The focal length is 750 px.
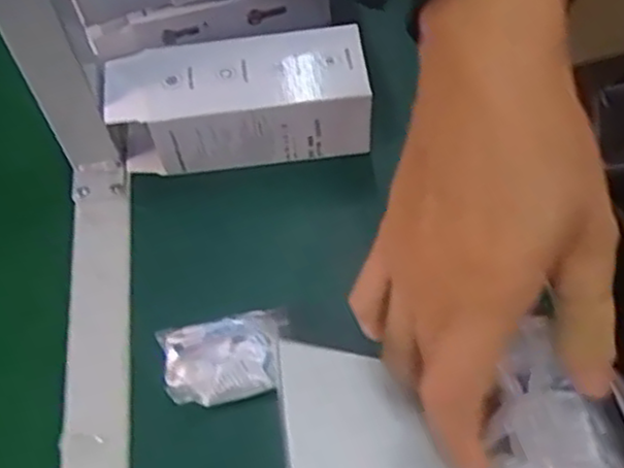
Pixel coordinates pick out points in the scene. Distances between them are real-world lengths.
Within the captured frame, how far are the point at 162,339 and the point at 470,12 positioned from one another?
32.2 cm

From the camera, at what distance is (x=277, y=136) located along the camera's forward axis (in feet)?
1.83

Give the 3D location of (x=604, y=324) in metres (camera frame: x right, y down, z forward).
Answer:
(0.102, 0.031, 0.260)

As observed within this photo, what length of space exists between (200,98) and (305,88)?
0.07 meters

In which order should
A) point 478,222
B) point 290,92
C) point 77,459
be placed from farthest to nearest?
point 290,92 > point 77,459 > point 478,222

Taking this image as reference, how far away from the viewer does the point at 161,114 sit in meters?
0.52

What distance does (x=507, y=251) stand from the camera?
9.63 inches

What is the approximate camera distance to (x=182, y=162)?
56.8 centimetres

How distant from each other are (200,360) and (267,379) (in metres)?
0.05

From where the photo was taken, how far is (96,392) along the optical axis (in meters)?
0.50

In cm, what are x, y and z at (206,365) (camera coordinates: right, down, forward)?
(-6.8, 8.5, 49.1)

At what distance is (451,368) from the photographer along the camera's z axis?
25.0cm

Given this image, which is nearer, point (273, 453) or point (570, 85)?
point (570, 85)

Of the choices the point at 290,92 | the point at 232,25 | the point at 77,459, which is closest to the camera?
the point at 77,459

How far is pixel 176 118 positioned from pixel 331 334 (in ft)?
0.60

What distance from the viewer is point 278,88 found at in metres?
0.54

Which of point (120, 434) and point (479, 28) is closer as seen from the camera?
point (479, 28)

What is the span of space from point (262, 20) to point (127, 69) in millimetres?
123

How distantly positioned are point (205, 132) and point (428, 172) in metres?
0.30

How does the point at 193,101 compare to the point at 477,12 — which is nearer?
the point at 477,12

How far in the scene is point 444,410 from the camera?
0.831 ft

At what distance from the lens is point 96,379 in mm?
509

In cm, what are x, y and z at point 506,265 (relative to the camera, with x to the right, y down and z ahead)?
(6.3, 1.0, 24.3)
